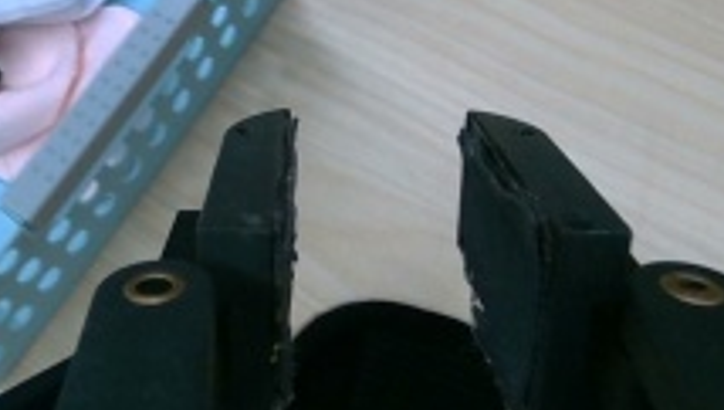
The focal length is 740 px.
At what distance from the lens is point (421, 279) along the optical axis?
26.0 centimetres

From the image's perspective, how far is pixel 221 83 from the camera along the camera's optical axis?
282mm

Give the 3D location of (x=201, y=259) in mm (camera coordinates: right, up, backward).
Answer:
(-17, -5, -76)

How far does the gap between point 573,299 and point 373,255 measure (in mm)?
187

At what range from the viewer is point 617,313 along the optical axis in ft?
0.251

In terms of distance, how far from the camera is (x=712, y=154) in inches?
10.54

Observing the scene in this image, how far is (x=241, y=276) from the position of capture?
0.077m

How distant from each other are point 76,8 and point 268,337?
9.53 inches

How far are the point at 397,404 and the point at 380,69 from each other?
12.3 cm

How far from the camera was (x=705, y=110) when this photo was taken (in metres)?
0.272

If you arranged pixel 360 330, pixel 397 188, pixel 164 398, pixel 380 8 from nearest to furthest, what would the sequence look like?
1. pixel 164 398
2. pixel 360 330
3. pixel 397 188
4. pixel 380 8

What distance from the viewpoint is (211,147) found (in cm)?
27.7

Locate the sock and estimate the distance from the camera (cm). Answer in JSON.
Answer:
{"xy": [394, 394], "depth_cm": 23.4}

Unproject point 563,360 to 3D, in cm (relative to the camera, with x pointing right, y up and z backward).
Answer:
(2.1, -1.6, -7.9)

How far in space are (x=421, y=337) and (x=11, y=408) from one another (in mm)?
181

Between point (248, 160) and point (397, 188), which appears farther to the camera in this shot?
point (397, 188)

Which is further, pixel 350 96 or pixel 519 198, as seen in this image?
pixel 350 96

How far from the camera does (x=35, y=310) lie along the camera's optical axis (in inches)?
9.61
